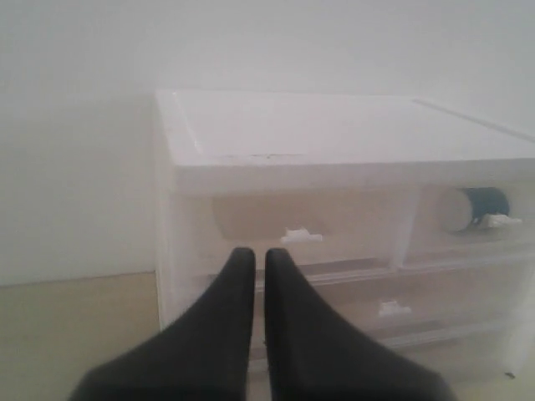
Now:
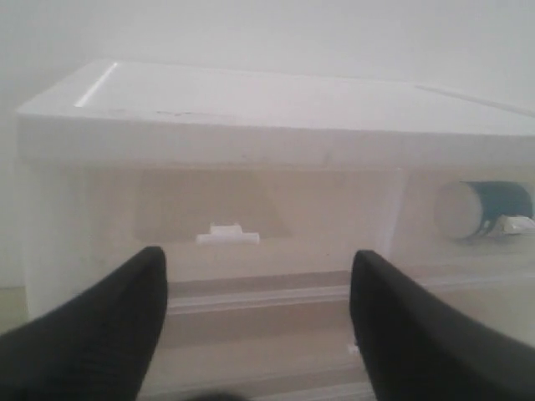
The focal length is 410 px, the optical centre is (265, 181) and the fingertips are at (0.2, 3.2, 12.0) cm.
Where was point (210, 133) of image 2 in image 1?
[293, 170]
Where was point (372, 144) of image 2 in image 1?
[398, 170]
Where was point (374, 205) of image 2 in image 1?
[396, 211]
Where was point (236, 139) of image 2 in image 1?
[308, 173]
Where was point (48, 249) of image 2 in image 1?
[180, 249]
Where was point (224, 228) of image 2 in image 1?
[296, 232]
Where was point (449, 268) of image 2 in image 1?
[448, 253]
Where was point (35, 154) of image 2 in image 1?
[186, 190]
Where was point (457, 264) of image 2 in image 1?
[454, 250]
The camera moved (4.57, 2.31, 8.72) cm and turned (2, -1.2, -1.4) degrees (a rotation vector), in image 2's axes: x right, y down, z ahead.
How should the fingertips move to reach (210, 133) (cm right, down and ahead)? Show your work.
Match in image 1: (293, 170)
Lens distortion: small
With the camera's turn undone = (293, 170) rotated by (-2, 1.2, 1.4) degrees = (302, 185)
Shift in x = 302 − 210 = 92 px
Pixels from centre = 302 − 265 = 37 px
Depth = (focal length × move right − pixels from centre × move ahead) / shift = (410 × 4.57 − 37 × 8.72) / 92 = (1873.7 − 322.64) / 92 = 1551.06 / 92 = 16.9 cm
Right of the camera = (x − centre x) × depth / focal length = (210 − 265) × 16.9 / 410 = -2.3 cm
Down from the camera = (y − centre y) × depth / focal length = (133 − 181) × 16.9 / 410 = -2.0 cm
Offset = (right, down, depth) − fingertips = (-2.3, -2.0, 16.9) − (0.2, 3.2, 12.0) = (-2.5, -5.2, 4.9) cm
Would closing now pinch that exact spot? no
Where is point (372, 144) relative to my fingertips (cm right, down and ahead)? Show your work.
Match in image 1: (398, 170)
Lens distortion: small
With the camera's turn undone = (398, 170) rotated by (-2, 1.2, 1.4) degrees = (408, 188)
Shift in y = 188 − 144 = 44 px
Pixels from centre = 188 − 181 = 7 px
Depth = (focal length × move down − pixels from centre × move ahead) / shift = (410 × 2.31 − 7 × 8.72) / 44 = (947.1 − 61.04) / 44 = 886.06 / 44 = 20.1 cm
Right of the camera = (x − centre x) × depth / focal length = (372 − 265) × 20.1 / 410 = 5.2 cm
Down from the camera = (y − centre y) × depth / focal length = (144 − 181) × 20.1 / 410 = -1.8 cm
Offset = (right, down, depth) − fingertips = (5.2, -1.8, 20.1) − (0.2, 3.2, 12.0) = (5.0, -5.0, 8.1) cm
Would closing now pinch that exact spot? no
